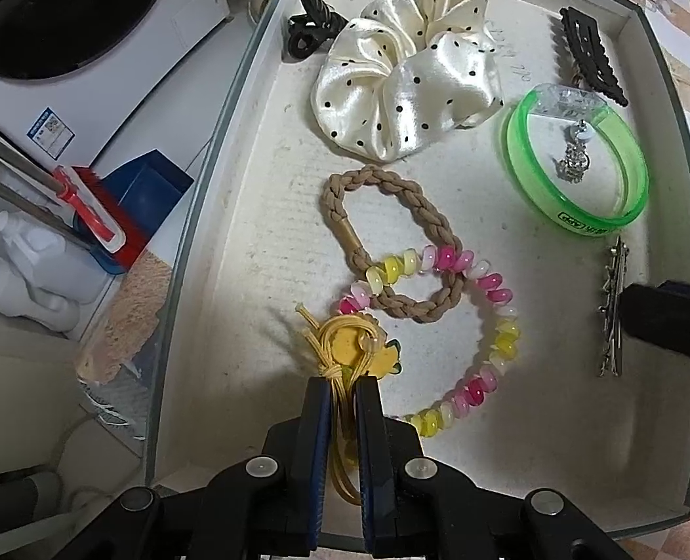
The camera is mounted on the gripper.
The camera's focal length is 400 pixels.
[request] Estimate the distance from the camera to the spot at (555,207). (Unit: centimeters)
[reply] 15.0 centimetres
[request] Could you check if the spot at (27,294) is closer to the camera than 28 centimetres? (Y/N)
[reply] N
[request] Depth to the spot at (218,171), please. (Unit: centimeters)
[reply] 13.3 centimetres
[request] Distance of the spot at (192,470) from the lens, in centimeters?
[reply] 12.9 centimetres
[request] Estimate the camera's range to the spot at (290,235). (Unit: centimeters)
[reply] 15.5 centimetres
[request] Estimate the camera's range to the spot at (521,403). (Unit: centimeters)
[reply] 14.1 centimetres
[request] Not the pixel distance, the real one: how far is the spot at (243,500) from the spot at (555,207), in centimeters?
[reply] 15.2 centimetres
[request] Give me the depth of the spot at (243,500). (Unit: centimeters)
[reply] 6.9 centimetres
